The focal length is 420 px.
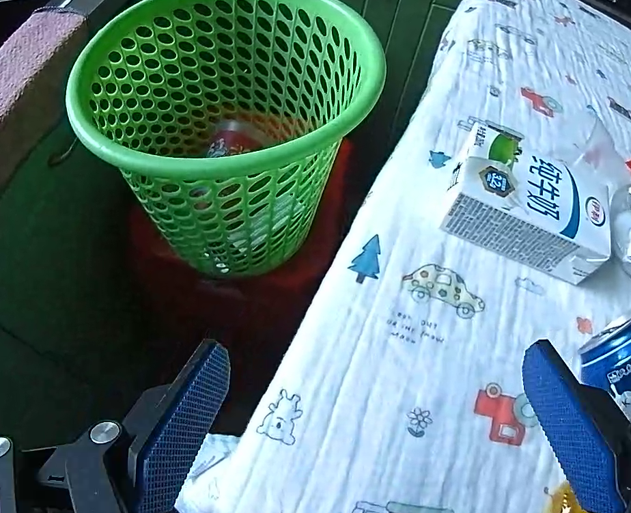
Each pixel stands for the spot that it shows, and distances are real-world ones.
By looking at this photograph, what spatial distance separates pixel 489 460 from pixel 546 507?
0.158 feet

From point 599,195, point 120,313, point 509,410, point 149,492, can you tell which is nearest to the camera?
point 149,492

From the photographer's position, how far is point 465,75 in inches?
13.33

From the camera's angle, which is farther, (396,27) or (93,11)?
(396,27)

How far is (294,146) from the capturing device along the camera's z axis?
25.8 centimetres

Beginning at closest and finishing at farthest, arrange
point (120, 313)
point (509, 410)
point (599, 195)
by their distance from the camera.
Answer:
point (509, 410) → point (599, 195) → point (120, 313)

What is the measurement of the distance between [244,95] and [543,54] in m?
0.357

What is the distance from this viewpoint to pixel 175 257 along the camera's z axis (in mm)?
482

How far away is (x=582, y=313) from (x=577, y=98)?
0.248m

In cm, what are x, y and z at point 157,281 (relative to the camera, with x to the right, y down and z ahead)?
(-21.2, 3.5, 53.6)

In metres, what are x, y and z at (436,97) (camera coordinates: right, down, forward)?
(0.098, -0.132, 0.321)

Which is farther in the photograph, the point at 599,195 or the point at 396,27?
the point at 396,27

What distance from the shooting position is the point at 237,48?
1.418ft

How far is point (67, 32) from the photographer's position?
0.354 metres

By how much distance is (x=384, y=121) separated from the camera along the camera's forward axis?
930 mm

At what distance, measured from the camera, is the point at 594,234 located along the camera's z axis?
0.217m

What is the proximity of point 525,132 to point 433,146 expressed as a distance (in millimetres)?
95

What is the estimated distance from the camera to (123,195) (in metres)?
0.581

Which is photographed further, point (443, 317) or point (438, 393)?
point (443, 317)

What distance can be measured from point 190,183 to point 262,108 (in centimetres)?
25.2

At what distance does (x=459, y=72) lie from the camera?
1.118 feet

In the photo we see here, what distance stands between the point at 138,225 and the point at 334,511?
427mm

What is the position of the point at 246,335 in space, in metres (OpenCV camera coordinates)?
(-0.102, 0.114, 0.605)
